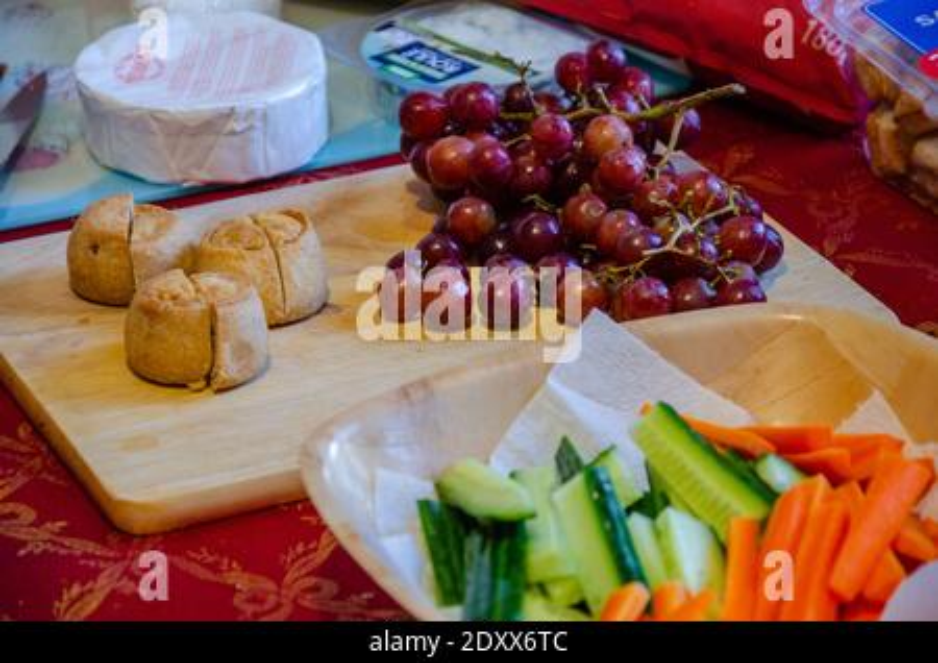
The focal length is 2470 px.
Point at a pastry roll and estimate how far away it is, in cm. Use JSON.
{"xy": [196, 330], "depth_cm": 106.0}
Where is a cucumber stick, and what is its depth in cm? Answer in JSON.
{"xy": [597, 534], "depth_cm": 89.2}
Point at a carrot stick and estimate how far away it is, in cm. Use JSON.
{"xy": [784, 538], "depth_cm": 88.0}
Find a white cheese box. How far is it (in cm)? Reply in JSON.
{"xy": [205, 96], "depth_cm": 128.3}
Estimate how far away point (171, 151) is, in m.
1.28
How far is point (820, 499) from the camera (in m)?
0.88
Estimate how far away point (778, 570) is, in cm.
87.3
